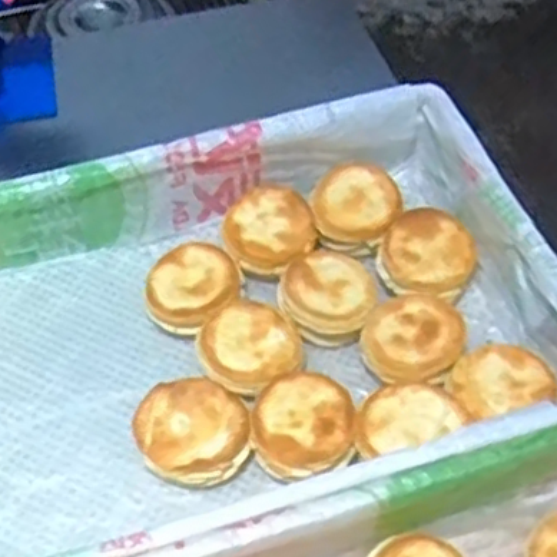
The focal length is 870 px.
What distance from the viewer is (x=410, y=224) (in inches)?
35.91

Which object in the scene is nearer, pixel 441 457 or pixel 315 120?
pixel 441 457

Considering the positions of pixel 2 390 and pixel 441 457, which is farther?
pixel 2 390

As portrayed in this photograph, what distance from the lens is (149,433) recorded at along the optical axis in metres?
0.770

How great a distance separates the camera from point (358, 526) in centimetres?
65.8

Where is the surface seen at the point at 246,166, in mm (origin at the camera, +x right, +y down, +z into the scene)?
(-33, -118, 929)

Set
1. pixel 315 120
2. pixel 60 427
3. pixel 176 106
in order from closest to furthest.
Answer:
pixel 60 427 < pixel 315 120 < pixel 176 106

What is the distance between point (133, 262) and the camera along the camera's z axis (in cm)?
94.9

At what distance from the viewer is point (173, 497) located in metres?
0.782

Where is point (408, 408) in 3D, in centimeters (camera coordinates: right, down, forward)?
(11.9, 11.9, 79.1)

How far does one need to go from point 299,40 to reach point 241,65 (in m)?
0.083

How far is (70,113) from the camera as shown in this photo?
3.759 feet

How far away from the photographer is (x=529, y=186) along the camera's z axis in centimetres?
251.3

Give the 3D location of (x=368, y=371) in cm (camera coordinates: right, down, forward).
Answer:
(8.8, 9.1, 85.0)

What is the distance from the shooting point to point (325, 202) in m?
0.964

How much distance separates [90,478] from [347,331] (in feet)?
0.924

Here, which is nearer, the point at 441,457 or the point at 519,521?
the point at 441,457

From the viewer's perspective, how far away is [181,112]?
117.6 centimetres

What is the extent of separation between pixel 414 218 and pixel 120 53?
47.9cm

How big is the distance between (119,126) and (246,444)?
21.83 inches

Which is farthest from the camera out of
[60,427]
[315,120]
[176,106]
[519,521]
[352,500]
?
[176,106]

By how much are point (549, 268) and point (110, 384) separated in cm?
43.2

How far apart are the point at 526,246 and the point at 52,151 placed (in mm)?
631
